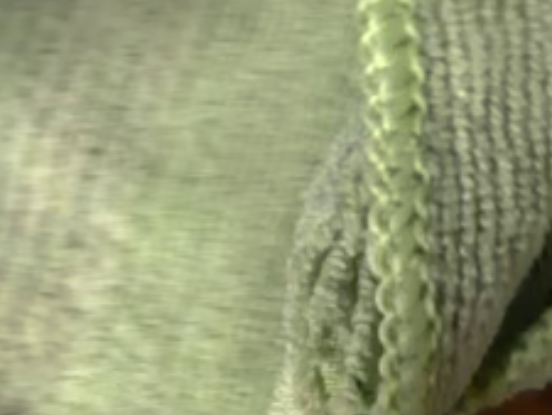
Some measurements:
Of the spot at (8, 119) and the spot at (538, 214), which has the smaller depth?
spot at (538, 214)
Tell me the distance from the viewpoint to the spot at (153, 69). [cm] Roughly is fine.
17
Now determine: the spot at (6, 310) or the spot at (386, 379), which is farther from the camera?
spot at (6, 310)
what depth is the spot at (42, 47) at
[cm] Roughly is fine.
19
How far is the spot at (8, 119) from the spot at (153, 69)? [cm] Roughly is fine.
4
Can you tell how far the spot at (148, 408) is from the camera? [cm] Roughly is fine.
16
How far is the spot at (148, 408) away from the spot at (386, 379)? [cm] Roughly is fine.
9
